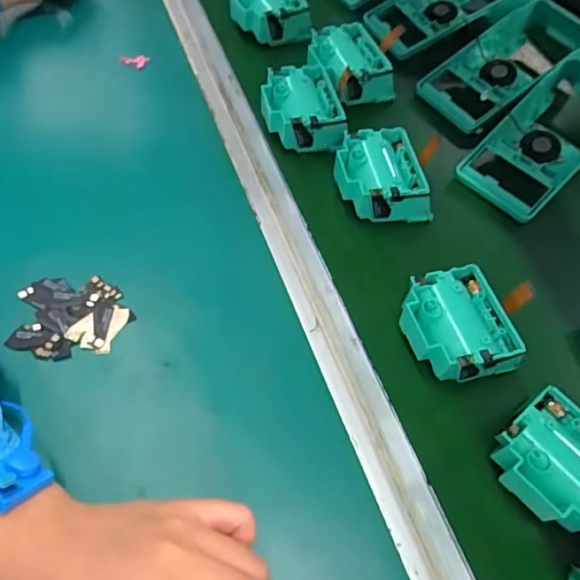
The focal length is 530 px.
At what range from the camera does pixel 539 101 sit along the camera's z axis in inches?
21.87

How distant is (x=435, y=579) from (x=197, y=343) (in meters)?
0.22

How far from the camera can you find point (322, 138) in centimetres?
48.3

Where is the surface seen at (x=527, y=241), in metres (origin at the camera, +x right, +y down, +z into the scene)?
(0.208, -0.041, 0.484)

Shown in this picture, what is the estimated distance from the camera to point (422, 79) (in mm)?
568

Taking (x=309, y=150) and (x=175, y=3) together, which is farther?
(x=175, y=3)

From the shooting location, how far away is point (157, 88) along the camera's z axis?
536 mm

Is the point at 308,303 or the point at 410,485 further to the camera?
the point at 308,303

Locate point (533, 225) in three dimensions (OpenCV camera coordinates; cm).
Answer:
(21.9, -5.7, 49.9)

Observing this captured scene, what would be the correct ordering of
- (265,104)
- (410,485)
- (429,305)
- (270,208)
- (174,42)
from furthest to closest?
1. (174,42)
2. (265,104)
3. (270,208)
4. (429,305)
5. (410,485)

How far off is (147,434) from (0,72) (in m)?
0.41

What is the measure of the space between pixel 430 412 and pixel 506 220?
21.6 cm

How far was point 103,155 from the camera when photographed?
0.52 metres

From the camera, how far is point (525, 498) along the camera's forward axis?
12.65 inches

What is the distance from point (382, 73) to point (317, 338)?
0.940 ft

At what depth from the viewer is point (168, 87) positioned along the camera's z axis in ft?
1.75

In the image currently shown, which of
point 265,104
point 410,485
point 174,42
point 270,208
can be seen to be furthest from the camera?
point 174,42

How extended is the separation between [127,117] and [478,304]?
0.38m

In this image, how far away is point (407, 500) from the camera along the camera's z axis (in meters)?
0.33

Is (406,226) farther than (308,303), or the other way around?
(406,226)

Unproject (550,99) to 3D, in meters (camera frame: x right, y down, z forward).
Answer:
(0.262, -0.191, 0.569)

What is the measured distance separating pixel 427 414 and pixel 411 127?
32.6 centimetres

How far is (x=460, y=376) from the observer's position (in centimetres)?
36.5
